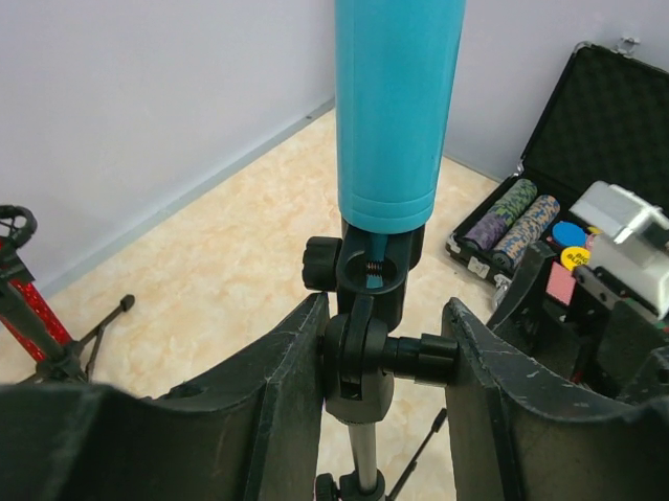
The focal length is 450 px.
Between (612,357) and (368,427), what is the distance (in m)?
0.177

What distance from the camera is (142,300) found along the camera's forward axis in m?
0.589

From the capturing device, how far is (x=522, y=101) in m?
0.712

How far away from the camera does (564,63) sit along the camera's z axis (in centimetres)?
63.4

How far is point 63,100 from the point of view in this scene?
525mm

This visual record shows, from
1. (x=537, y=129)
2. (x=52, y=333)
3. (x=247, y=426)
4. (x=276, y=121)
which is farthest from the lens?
(x=276, y=121)

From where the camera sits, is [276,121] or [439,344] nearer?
[439,344]

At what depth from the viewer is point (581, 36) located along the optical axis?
0.601 m

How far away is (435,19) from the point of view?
10.1 cm

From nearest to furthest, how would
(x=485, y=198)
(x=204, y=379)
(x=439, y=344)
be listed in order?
(x=204, y=379)
(x=439, y=344)
(x=485, y=198)

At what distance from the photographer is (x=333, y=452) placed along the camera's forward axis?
18.52 inches

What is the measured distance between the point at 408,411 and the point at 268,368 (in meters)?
0.448

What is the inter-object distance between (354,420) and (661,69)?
2.147ft

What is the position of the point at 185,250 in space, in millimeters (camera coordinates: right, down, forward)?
(-201, 0, 642)

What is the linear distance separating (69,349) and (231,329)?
0.539 ft

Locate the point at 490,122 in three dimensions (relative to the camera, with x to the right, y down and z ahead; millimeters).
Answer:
(276, -226, 773)

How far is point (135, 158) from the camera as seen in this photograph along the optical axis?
0.634 m

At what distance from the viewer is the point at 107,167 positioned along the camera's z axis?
609 millimetres

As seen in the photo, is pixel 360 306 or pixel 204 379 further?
pixel 360 306

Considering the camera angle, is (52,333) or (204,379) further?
(52,333)

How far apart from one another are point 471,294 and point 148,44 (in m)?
0.514

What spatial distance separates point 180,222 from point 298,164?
0.212 meters

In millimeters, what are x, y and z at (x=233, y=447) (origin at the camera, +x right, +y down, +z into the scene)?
(-12, 25, 58)
